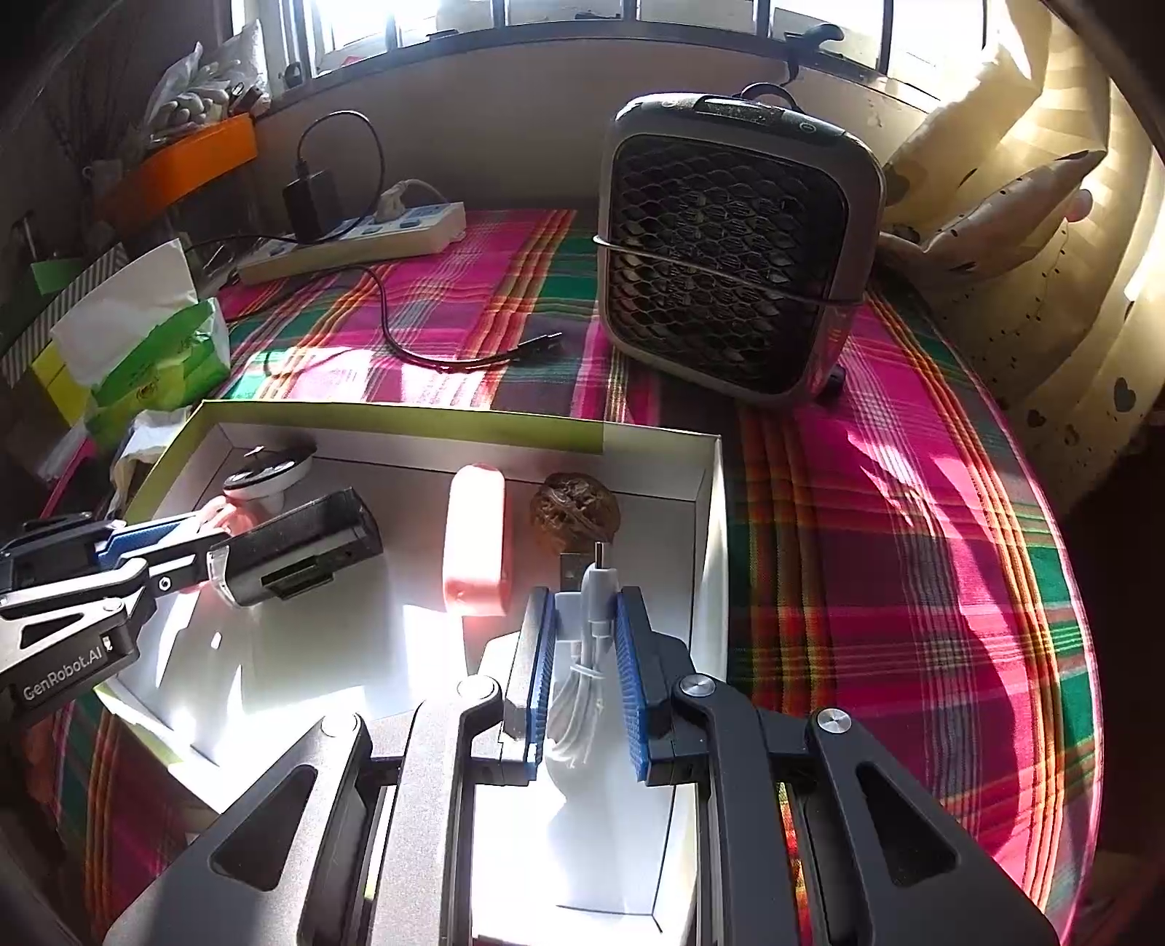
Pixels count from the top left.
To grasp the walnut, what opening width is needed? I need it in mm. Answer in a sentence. That'd be about 25 millimeters.
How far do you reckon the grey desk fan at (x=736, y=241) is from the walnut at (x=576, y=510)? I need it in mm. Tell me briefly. 116 millimeters
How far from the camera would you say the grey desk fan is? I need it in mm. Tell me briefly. 143 millimeters from the camera.
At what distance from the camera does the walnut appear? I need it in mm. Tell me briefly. 138 millimeters, roughly.
